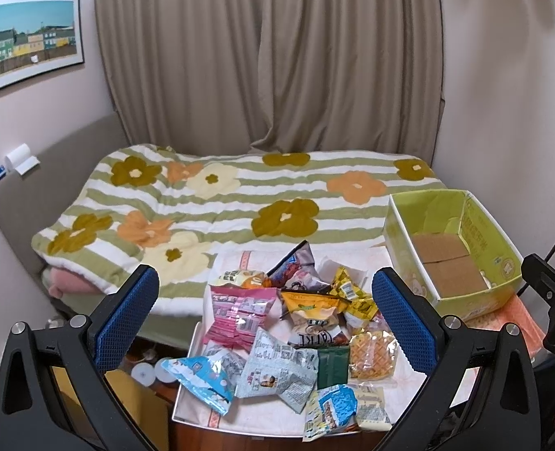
Prompt: distance from camera to the pink packet at column 238, row 316?
Response: 40 cm

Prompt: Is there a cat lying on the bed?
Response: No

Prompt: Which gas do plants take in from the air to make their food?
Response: Carbon dioxide

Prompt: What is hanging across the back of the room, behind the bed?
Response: Curtains

Prompt: Could you tell me how far apart the pink packet at column 238, row 316 and the point at column 282, row 104 really are?
Response: 135 cm

Prompt: So how far away from us is the point at column 145, row 115 in this picture?
Response: 146 cm

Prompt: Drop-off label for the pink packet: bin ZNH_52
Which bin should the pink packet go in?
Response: Bin ZNH_52

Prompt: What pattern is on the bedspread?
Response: It has green and white stripes with large flowers in brown, orange and cream.

